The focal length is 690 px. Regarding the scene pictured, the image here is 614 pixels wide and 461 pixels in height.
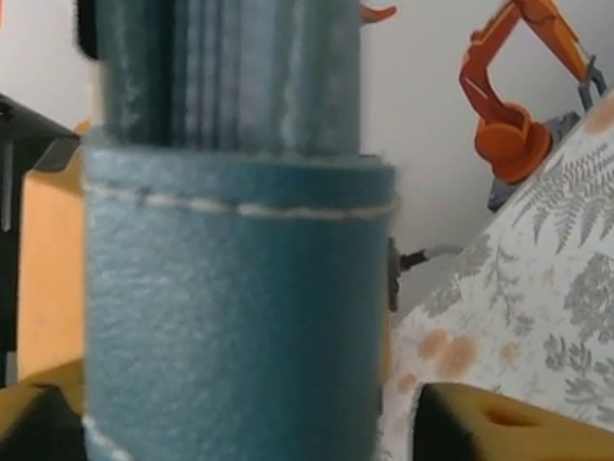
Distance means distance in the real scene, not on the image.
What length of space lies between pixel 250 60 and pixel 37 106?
2.094 feet

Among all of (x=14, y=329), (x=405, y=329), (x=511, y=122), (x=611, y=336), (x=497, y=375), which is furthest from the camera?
(x=511, y=122)

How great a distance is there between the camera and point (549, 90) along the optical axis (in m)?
0.699

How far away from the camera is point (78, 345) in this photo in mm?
102

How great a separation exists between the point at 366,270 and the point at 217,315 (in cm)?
1.4

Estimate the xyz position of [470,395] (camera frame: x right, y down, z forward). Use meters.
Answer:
(0.020, 0.020, 0.091)

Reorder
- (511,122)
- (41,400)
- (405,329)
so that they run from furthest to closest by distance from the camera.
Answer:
1. (511,122)
2. (405,329)
3. (41,400)

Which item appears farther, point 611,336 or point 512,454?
point 611,336

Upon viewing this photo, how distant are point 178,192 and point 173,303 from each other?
0.033 feet

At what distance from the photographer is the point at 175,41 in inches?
2.70

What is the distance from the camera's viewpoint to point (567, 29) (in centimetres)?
68.0

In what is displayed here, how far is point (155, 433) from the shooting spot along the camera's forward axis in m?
0.065

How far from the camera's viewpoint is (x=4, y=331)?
163mm

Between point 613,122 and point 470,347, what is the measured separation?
0.218 m

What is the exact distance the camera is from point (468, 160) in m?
0.712

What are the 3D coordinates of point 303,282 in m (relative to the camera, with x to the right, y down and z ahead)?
(0.000, 0.004, 0.061)

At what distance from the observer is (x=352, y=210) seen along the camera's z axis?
2.42 inches

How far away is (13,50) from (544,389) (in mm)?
530

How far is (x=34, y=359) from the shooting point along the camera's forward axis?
10.6 cm

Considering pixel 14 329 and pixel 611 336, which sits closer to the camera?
pixel 14 329

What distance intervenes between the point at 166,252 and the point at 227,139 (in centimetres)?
1.2

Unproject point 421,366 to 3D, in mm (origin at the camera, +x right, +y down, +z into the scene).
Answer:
(93, 111, 598)

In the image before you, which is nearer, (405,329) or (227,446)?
(227,446)
